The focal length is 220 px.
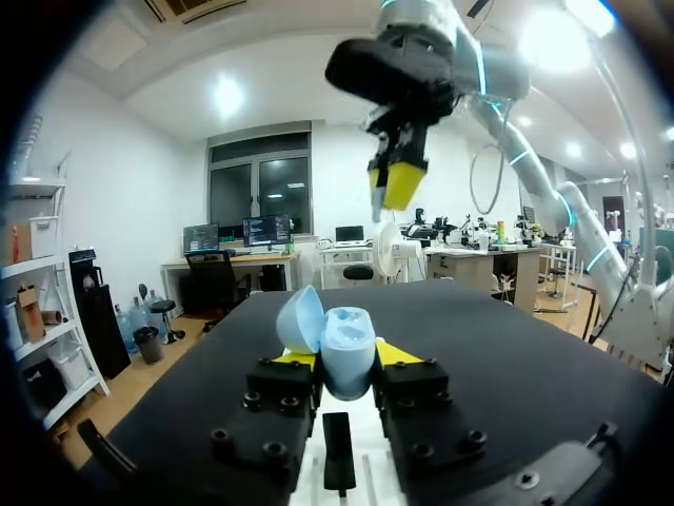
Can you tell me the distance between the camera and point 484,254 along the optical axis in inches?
56.47

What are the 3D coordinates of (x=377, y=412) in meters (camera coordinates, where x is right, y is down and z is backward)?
(0.030, 0.152, -0.178)

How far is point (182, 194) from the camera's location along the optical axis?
227.4 cm

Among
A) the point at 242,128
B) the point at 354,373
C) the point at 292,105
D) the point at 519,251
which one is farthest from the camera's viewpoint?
the point at 242,128

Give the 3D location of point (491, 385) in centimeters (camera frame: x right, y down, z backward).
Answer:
(16.9, 15.0, -18.7)

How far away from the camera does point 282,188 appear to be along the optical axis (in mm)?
2824

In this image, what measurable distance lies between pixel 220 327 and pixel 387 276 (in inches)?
39.40

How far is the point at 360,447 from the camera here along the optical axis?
0.134 metres

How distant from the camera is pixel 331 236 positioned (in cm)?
280.2

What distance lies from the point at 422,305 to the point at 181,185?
314.8 cm

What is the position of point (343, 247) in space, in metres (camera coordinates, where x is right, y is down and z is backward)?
(-0.034, -0.113, -2.405)

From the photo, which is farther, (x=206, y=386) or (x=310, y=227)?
(x=310, y=227)

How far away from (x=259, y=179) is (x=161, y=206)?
1.413 meters

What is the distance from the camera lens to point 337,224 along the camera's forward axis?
279.0cm

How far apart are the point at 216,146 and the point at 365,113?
87.65 inches

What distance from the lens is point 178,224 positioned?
2.220 meters

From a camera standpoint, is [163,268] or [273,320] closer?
[273,320]

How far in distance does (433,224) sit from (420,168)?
72.40 inches

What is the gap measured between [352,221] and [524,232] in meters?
2.042

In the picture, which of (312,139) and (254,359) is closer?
(254,359)

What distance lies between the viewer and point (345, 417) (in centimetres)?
13.8

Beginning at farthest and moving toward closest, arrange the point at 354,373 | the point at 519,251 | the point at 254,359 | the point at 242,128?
the point at 242,128 > the point at 519,251 > the point at 254,359 > the point at 354,373

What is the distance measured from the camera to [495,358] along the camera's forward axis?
0.776 ft
